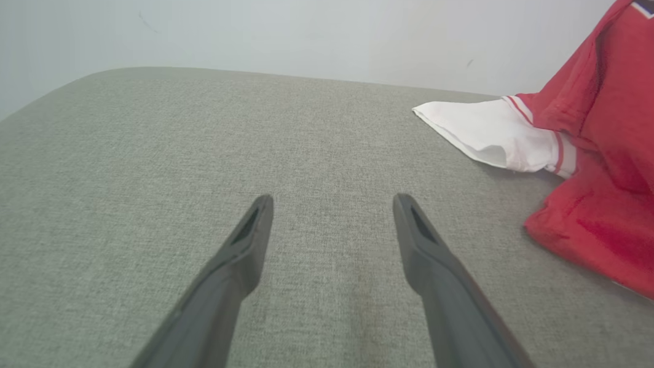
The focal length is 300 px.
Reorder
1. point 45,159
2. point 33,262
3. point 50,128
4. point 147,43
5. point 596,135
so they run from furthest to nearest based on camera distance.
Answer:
point 147,43 → point 50,128 → point 45,159 → point 596,135 → point 33,262

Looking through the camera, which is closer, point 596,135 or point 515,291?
point 515,291

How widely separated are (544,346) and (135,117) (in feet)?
1.14

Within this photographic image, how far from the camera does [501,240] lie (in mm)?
184

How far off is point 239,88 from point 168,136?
0.12m

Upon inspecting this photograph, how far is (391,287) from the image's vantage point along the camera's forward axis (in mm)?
158

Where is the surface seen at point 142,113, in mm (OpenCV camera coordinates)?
(-173, -66, 278)

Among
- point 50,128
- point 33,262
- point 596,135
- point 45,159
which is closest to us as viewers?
point 33,262

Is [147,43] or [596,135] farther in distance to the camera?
[147,43]

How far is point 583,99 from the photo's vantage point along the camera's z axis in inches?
8.15

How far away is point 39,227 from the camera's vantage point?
0.17 m

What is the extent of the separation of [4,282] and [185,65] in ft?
1.64

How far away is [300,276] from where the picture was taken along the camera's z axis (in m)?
0.16

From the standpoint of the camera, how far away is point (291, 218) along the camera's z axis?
7.37 inches

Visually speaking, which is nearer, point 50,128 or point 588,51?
point 588,51

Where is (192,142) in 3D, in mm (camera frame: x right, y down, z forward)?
(-110, -34, 243)

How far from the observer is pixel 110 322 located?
0.448 ft

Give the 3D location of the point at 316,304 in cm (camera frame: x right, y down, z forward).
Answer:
(-0.6, 6.2, 14.9)

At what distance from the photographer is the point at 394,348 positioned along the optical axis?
137 mm

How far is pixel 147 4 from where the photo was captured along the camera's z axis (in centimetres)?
49.7

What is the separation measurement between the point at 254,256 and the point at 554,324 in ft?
0.54

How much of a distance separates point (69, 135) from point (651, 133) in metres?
0.42

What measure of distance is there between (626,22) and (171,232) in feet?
1.09
